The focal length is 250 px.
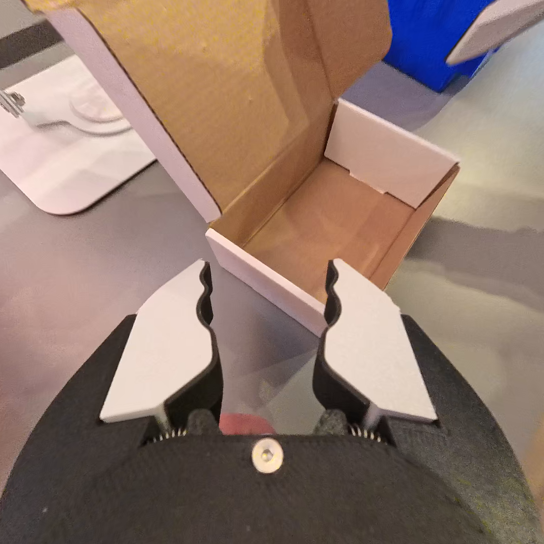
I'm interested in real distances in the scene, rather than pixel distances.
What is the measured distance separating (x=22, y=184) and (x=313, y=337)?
27.8 cm

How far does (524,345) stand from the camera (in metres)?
0.198

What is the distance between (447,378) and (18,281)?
271mm

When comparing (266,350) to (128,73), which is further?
(266,350)

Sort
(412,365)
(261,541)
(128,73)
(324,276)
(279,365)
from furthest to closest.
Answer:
(324,276), (279,365), (128,73), (412,365), (261,541)

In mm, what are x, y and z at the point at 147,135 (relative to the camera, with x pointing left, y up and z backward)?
(57, 63, -118)

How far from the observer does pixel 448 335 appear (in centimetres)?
19.7

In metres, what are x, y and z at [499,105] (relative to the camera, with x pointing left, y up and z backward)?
(-0.260, 0.189, -0.298)

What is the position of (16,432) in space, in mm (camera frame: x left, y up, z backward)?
(163, -102, -154)

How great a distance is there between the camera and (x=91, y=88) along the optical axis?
25.2cm

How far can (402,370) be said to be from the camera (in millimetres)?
69

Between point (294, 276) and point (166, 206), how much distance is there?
12.9 centimetres

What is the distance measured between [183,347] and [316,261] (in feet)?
0.505

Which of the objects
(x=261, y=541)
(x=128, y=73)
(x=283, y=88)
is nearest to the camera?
(x=261, y=541)

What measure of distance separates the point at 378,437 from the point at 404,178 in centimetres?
21.6

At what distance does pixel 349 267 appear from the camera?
116 mm

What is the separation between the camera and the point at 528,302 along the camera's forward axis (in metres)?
0.212

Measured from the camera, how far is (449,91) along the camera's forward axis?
0.302 metres

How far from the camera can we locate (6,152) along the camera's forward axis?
22.8 centimetres

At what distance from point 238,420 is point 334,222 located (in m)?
0.175

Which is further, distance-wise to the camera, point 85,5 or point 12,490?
point 85,5

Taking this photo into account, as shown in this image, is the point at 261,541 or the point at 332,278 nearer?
the point at 261,541

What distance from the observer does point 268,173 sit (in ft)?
0.586
